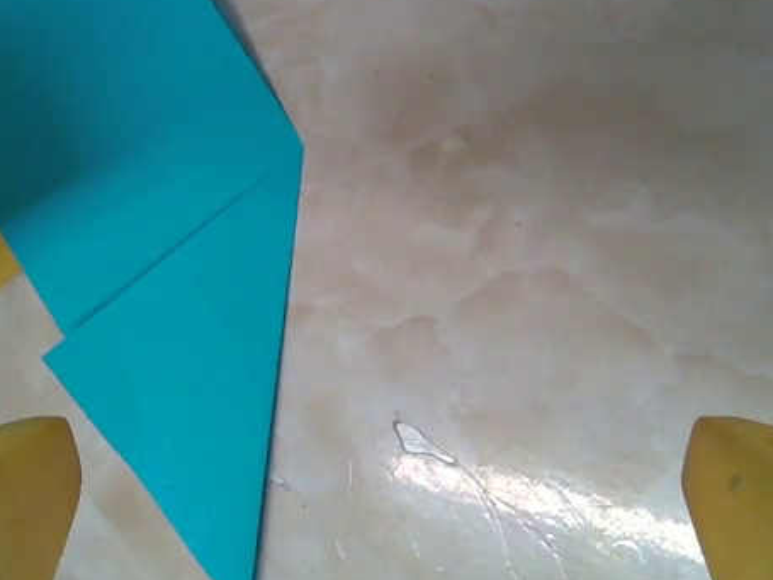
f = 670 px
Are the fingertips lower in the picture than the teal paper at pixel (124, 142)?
yes

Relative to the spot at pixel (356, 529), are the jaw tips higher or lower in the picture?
higher

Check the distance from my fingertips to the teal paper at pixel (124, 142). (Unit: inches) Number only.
5.2

